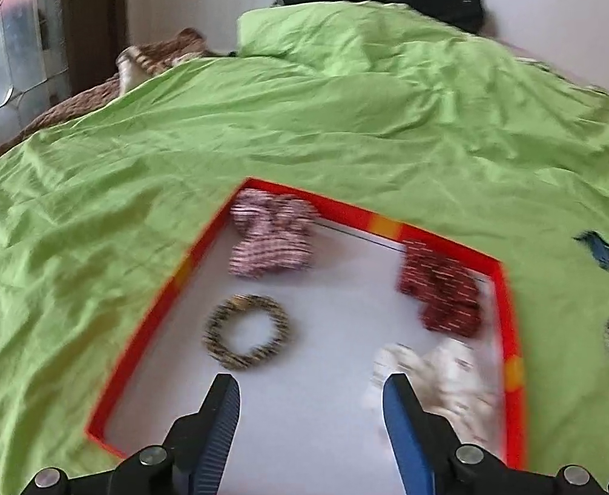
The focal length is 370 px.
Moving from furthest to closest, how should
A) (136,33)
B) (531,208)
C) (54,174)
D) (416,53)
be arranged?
(136,33)
(416,53)
(531,208)
(54,174)

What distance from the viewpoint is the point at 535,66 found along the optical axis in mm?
511

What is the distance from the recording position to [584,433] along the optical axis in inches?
8.87

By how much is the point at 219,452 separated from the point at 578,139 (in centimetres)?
65.7

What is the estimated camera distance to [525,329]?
0.994 feet

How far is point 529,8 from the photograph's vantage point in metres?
0.603

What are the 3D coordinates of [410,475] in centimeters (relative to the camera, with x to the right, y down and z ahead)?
(2.6, 5.5, 7.6)

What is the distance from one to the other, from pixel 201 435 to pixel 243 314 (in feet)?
0.619

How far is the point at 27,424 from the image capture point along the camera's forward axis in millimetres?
169

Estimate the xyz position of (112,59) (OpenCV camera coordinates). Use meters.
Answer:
(-0.584, -0.591, 0.930)

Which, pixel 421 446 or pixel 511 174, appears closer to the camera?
pixel 421 446

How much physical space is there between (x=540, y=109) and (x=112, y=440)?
0.686 m

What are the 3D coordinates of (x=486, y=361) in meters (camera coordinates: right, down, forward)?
(0.149, 0.090, 0.268)

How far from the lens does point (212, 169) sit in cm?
38.6

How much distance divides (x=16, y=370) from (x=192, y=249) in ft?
0.540

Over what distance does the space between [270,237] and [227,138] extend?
229mm

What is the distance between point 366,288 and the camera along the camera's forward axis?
1.004 ft

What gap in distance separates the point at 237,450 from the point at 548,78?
2.251 ft

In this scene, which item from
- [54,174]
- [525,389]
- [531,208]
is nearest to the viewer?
[525,389]

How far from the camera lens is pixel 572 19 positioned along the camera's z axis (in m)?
0.566

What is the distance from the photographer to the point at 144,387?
0.214m

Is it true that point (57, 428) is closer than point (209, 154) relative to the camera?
Yes

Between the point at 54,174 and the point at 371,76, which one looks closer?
the point at 54,174
